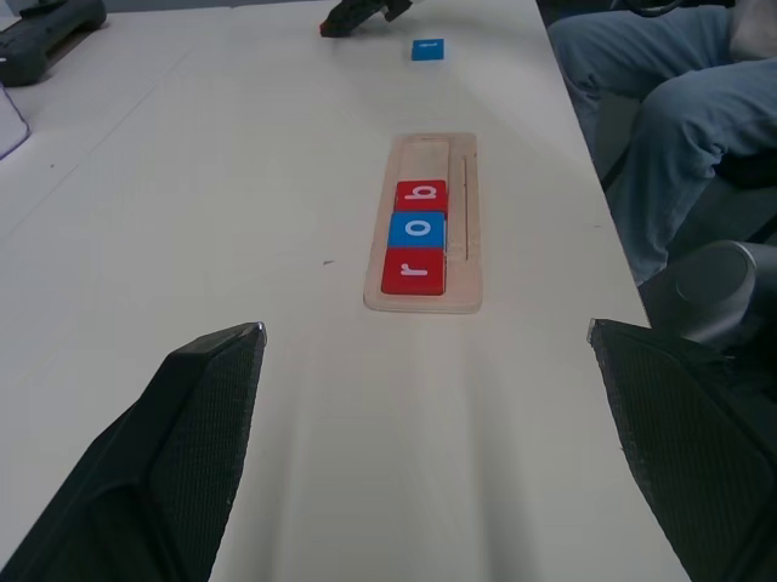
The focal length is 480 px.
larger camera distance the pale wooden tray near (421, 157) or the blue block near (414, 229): pale wooden tray
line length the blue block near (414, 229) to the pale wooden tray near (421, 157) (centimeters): 8.1
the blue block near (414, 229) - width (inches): 1.2
